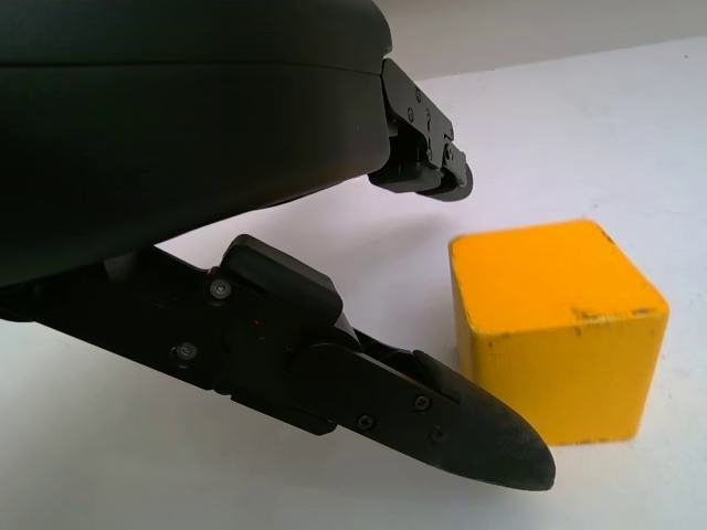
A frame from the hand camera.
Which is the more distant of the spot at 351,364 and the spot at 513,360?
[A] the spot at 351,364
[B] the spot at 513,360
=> [B]
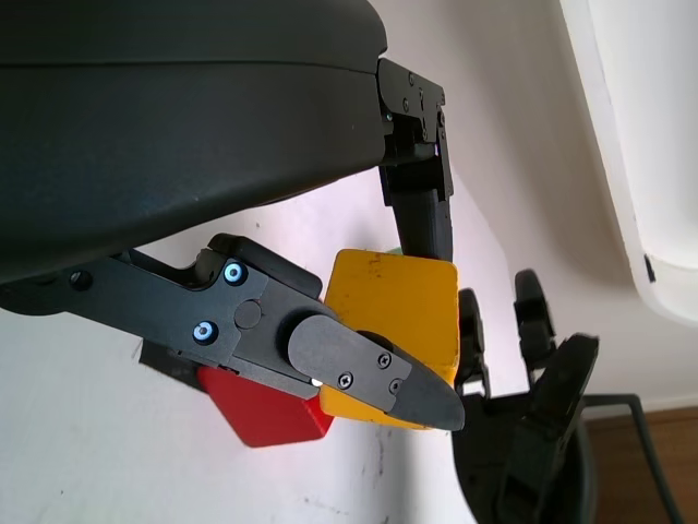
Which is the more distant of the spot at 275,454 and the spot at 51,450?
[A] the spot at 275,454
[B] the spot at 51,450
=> [A]
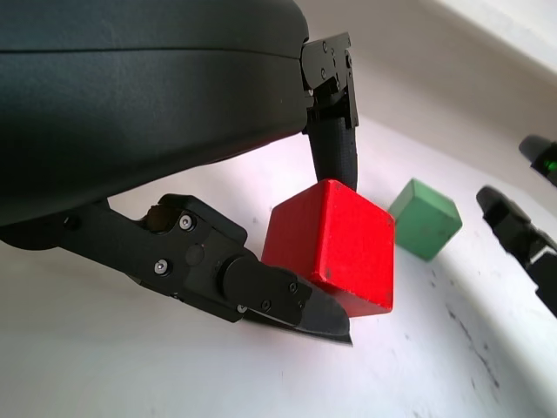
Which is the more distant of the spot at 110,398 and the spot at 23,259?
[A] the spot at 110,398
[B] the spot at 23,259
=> [B]
